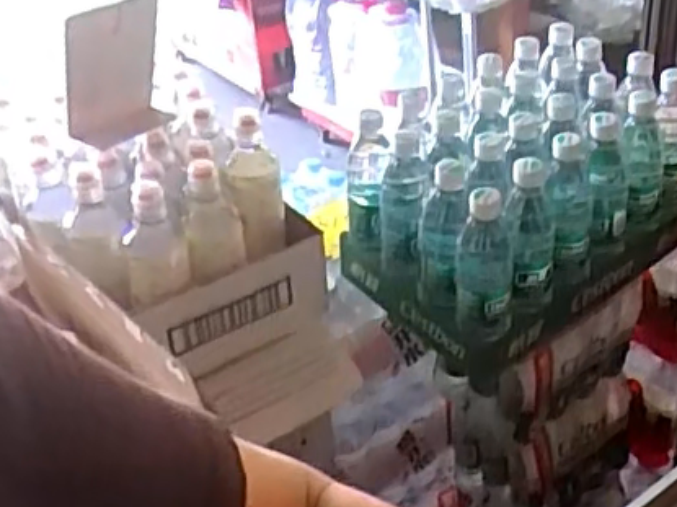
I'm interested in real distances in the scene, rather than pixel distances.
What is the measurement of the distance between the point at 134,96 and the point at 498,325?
20.52 inches

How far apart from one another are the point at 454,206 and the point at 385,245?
0.141 m

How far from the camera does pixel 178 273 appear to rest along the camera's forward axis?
0.993 meters

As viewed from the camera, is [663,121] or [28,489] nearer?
[28,489]

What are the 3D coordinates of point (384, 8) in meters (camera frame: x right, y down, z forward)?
(0.143, -0.742, 2.806)

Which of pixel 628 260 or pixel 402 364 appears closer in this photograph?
pixel 628 260

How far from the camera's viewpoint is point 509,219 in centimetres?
102.5

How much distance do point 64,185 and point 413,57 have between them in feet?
6.720

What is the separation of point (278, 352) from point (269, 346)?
0.043 ft

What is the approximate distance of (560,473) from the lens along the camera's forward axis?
1387 millimetres

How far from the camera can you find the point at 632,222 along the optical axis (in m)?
1.141

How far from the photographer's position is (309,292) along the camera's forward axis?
3.510ft

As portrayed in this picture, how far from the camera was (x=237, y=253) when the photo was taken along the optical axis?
1035mm

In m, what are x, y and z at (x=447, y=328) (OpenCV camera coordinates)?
(0.128, 0.088, 1.054)

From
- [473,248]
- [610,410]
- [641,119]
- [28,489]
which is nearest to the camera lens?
[28,489]

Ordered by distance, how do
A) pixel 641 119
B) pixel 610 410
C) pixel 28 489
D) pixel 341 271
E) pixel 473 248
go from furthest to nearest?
pixel 610 410, pixel 341 271, pixel 641 119, pixel 473 248, pixel 28 489

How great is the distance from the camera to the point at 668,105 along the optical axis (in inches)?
43.97

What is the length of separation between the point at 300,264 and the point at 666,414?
710 mm

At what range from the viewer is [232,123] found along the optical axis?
3.686 feet

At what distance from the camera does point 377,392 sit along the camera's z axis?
1.310 metres

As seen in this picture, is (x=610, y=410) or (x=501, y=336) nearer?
(x=501, y=336)

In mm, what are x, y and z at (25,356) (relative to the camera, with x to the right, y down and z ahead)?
(-83, 28, 257)

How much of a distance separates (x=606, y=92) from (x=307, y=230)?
16.37 inches
